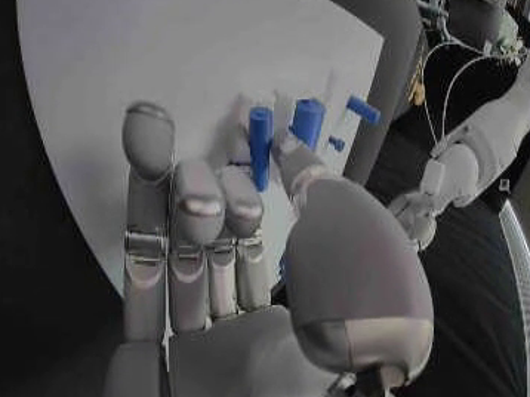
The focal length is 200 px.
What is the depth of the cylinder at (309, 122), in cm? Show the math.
True size: about 2.3 cm
Edge pixels: (293, 118), (322, 126)
Size in pixels = sqrt((322 - 293)^2 + (126 - 118)^2) = 30 px
Depth = focal length * true size / size in pixels = 200 * 2.3 / 30 = 15.3 cm
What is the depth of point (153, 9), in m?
0.066
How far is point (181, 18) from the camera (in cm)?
7.8
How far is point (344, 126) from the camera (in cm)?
27.4
